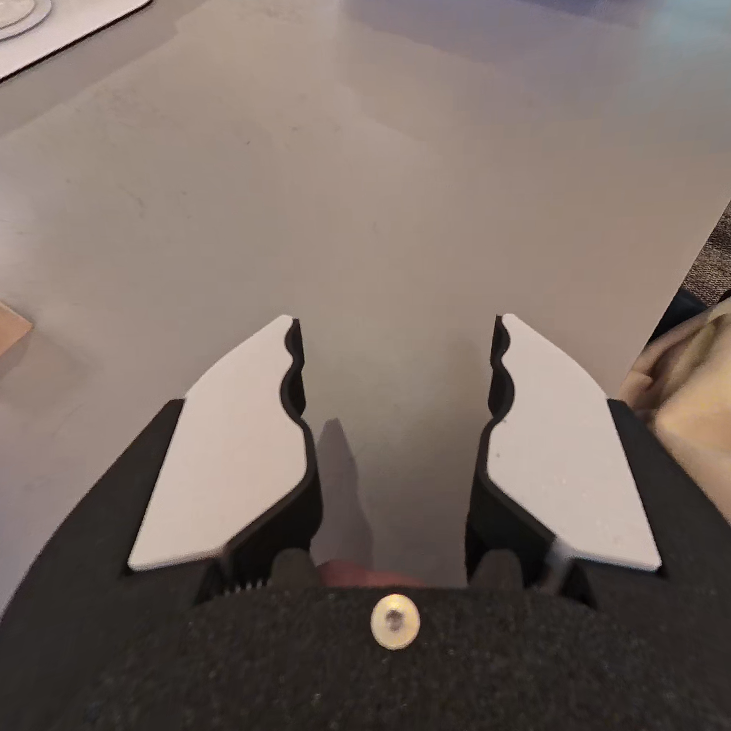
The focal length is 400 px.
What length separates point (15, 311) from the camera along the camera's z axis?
22.6cm

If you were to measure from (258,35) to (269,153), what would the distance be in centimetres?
14.8

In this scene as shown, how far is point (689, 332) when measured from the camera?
266 mm

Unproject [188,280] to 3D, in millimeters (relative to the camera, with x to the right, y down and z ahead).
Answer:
(-94, -47, 221)

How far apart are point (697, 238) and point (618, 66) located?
0.16 metres

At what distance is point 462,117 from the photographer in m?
0.25

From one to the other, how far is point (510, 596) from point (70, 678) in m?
0.05

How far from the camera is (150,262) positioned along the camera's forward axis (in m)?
0.23

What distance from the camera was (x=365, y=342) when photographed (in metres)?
0.19

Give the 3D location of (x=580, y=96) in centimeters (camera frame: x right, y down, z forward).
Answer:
(14.6, -18.3, 24.6)

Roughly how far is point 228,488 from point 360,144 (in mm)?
243

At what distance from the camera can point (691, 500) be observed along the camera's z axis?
6.4cm

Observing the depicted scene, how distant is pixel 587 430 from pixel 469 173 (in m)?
0.20

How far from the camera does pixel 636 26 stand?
0.27 metres

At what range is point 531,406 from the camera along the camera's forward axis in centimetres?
8.5

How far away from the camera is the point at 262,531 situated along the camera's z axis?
0.222 ft

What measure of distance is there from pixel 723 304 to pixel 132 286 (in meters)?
0.41

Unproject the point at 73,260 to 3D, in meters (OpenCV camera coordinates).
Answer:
(-0.163, -0.061, 0.237)
